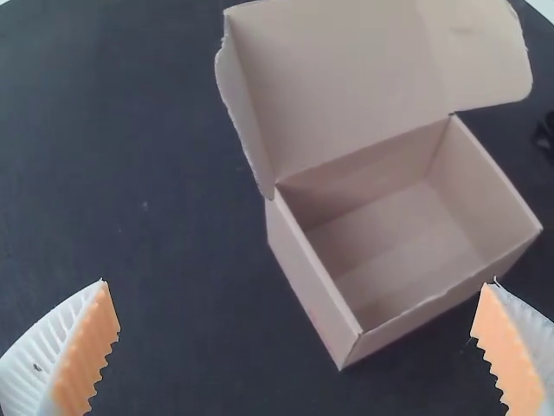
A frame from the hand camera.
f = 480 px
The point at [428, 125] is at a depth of 371mm.
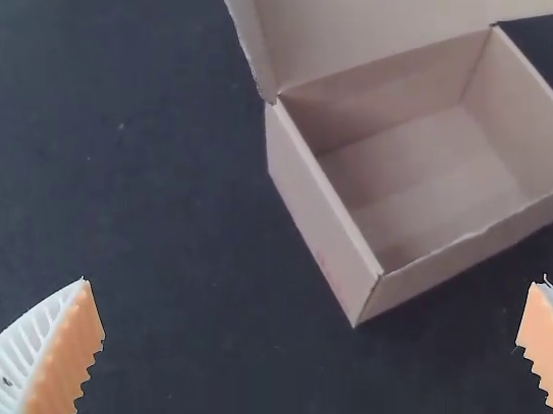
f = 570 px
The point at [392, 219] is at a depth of 378mm.
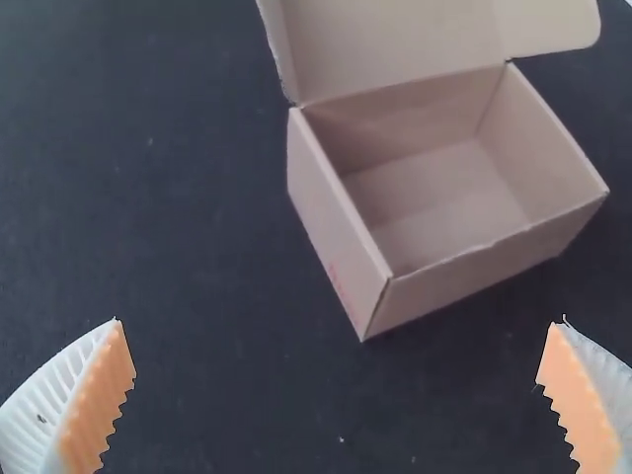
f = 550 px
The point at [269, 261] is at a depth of 368mm.
